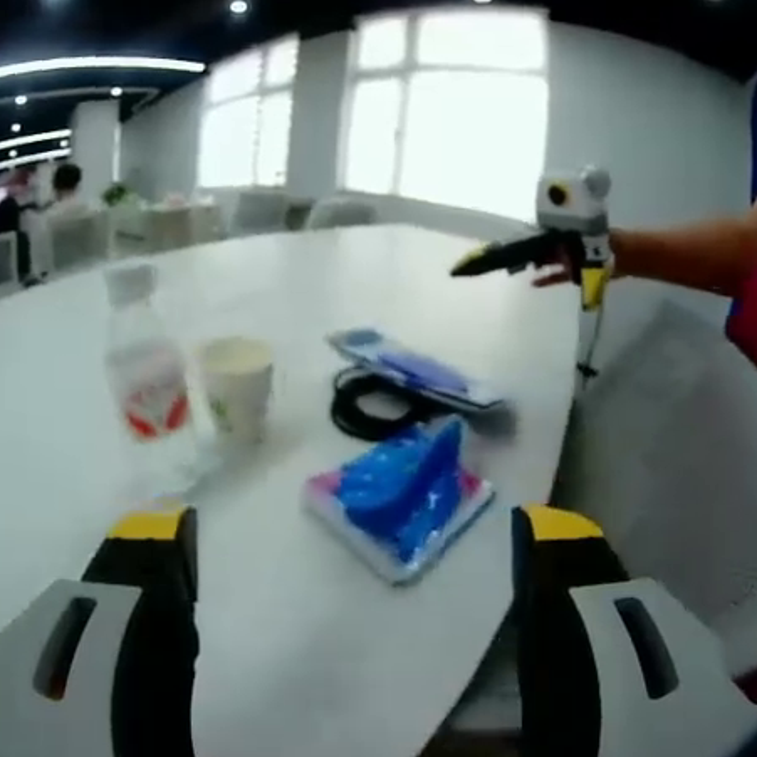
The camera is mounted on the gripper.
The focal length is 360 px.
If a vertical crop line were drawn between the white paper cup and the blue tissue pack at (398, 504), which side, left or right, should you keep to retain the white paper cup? left
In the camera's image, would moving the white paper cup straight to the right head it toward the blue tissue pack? yes
